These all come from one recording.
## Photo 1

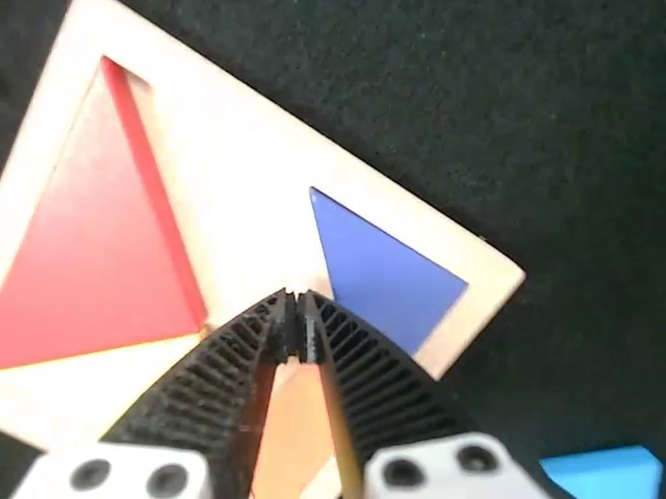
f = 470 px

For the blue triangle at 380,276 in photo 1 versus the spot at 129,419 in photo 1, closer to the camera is the spot at 129,419 in photo 1.
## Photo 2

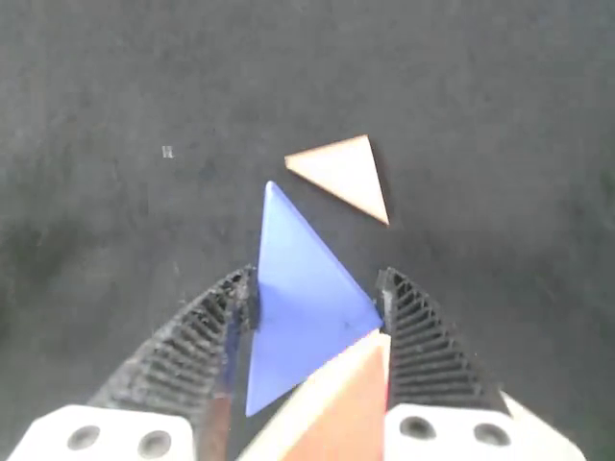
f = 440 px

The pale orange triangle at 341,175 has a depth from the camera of 19.3 cm.
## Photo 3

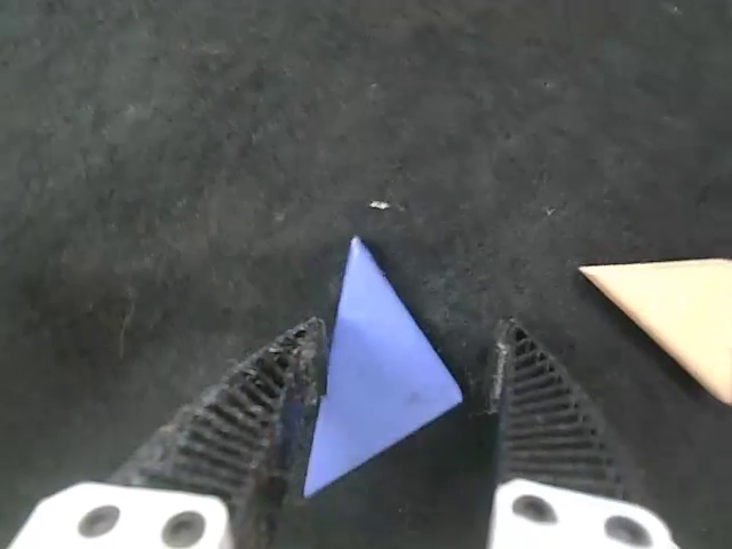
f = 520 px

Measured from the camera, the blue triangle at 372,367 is 14.0 cm away.
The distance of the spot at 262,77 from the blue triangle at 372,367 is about 8.1 cm.
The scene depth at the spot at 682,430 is 14.6 cm.
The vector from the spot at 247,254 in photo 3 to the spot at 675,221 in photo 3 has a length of 11.3 cm.
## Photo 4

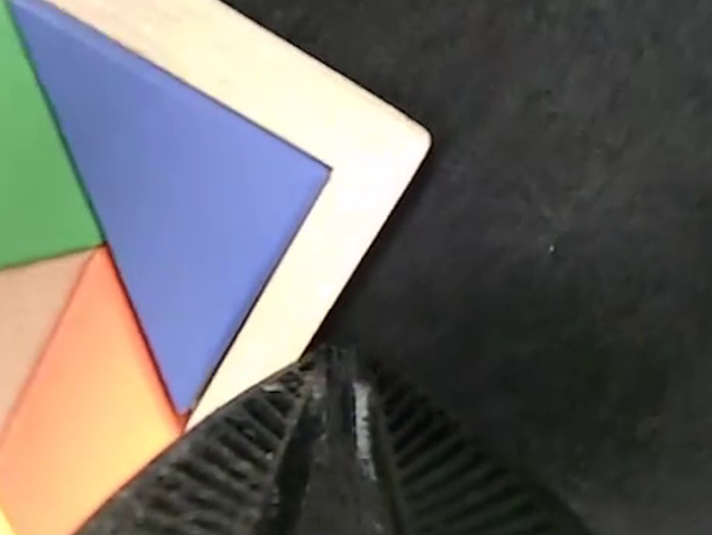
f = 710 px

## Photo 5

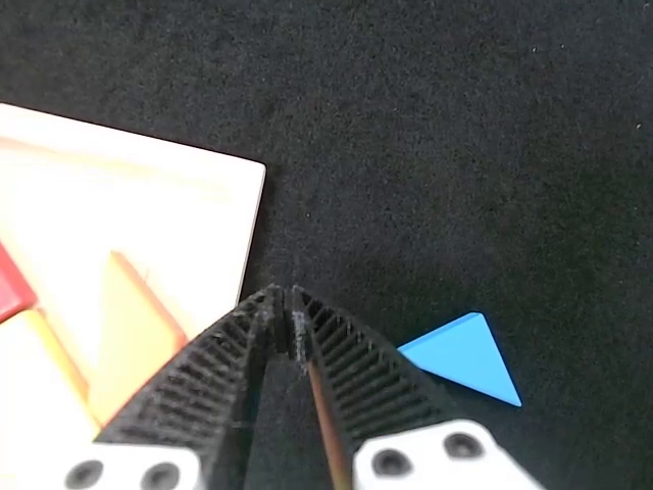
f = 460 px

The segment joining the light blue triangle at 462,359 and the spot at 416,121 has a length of 8.4 cm.
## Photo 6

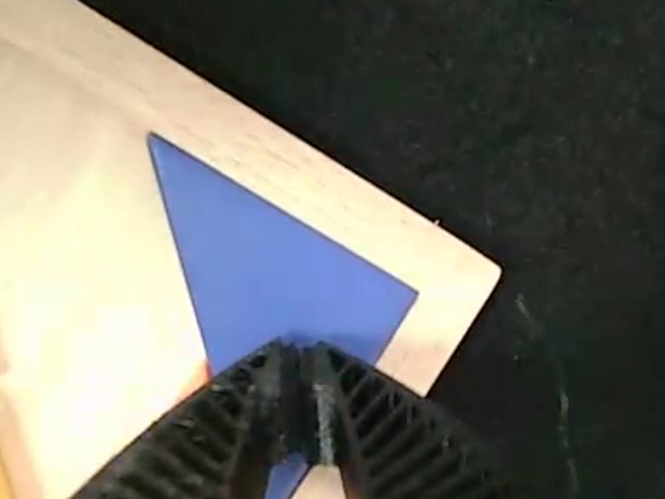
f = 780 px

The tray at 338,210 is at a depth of 13.0 cm.
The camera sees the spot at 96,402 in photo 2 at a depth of 8.1 cm.
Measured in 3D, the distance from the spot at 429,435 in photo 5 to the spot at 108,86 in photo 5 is 14.7 cm.
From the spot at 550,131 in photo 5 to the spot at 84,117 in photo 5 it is 16.4 cm.
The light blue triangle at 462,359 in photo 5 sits 15.4 cm from the camera.
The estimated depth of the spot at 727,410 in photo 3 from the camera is 14.5 cm.
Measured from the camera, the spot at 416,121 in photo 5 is 16.6 cm away.
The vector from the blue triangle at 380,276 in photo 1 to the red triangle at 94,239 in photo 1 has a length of 7.8 cm.
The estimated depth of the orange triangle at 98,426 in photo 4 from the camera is 12.2 cm.
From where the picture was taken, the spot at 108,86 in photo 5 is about 15.8 cm away.
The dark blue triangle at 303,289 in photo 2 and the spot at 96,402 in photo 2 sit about 6.3 cm from each other.
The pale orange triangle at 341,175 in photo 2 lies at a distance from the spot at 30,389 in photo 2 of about 18.5 cm.
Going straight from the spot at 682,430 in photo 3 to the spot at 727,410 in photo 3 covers 1.4 cm.
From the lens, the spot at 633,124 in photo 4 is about 10.4 cm away.
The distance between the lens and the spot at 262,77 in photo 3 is 13.2 cm.
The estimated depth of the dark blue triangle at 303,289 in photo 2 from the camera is 12.9 cm.
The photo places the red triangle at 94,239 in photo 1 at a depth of 12.7 cm.
